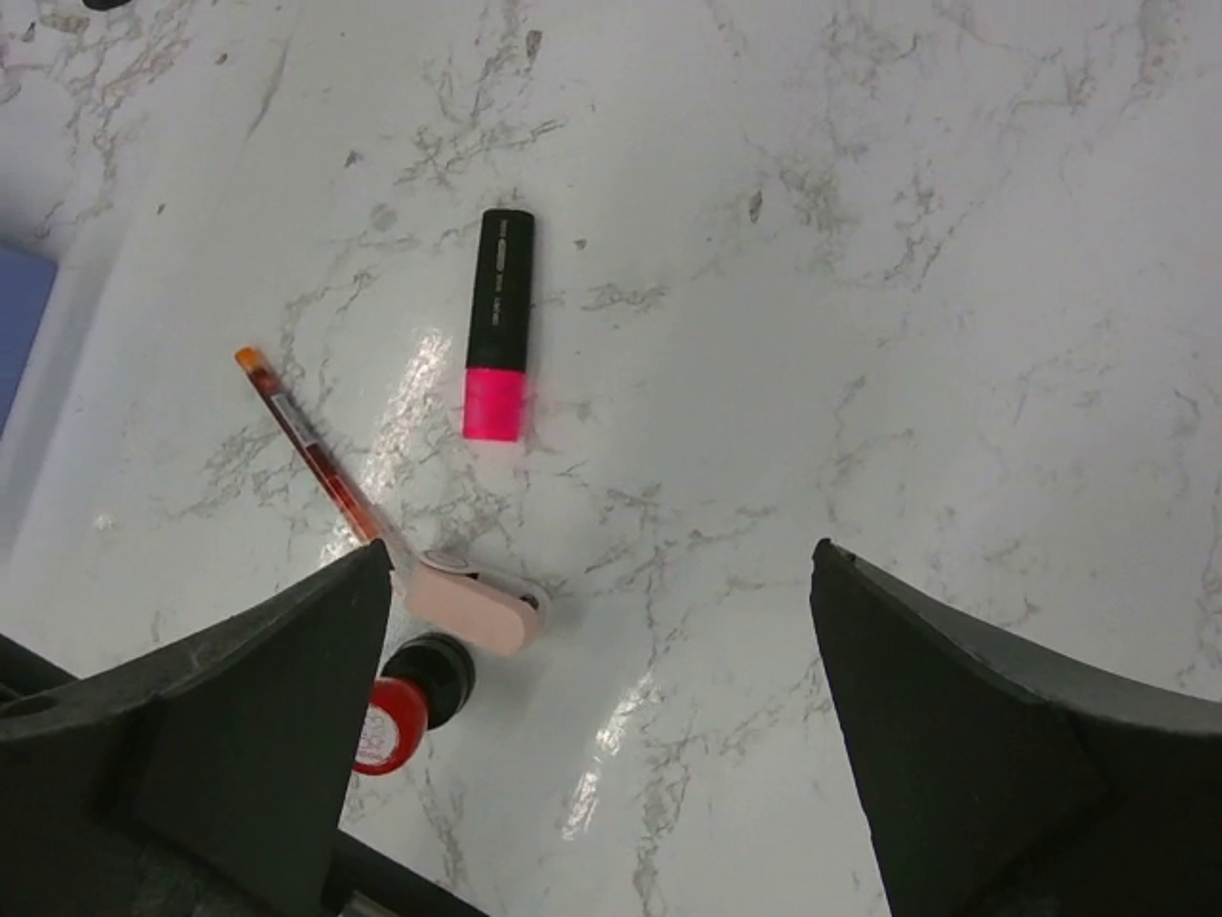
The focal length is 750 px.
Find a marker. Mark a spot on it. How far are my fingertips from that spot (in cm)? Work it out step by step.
Where the fingertips would meet: at (597, 564), depth ≈ 14.9 cm
Marker: at (493, 402), depth ≈ 33.7 cm
Forward = object depth − fingertip depth = 33.7 − 14.9 = 18.8 cm
Right of the fingertips ≈ -4.9 cm
Down from the fingertips ≈ -4.7 cm
Straight-line distance = √(forward² + right² + down²) = √(18.8² + (-4.9)² + (-4.7)²) = 20.0 cm
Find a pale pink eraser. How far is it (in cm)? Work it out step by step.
Pixel: (468, 610)
Edge pixels: (409, 584), (534, 637)
Size in the image = √((534 − 409)² + (637 − 584)²) = 136 px
Actual size ≈ 6.1 cm
Distance = focal length × actual size ÷ size in the image = 750 × 6.1 ÷ 136 = 33.6 cm
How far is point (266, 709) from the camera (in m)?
0.096
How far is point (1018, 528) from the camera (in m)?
0.328
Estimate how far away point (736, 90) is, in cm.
33.5
